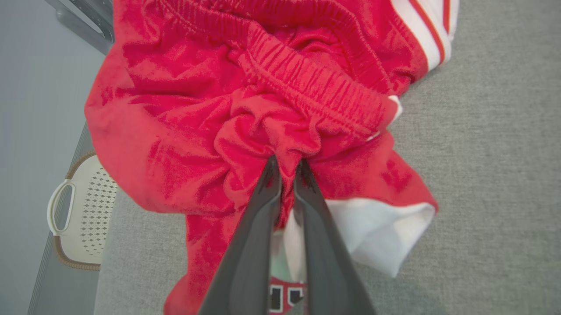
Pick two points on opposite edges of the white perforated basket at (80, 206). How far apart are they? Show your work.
True span: about 23.8 cm
Edges: (67, 265), (92, 153)
Span in pixels = sqrt((92 - 67)^2 + (265 - 153)^2) = 115 px
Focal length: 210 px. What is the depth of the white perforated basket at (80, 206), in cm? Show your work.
Distance from the camera = focal length * true span / span in pixels = 210 * 23.8 / 115 = 43.5 cm
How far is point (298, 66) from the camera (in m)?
0.10
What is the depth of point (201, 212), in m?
0.12
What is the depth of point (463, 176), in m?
0.11
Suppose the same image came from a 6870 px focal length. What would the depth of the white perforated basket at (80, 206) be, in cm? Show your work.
Distance from the camera = focal length * true span / span in pixels = 6870 * 23.8 / 115 = 1421.8 cm
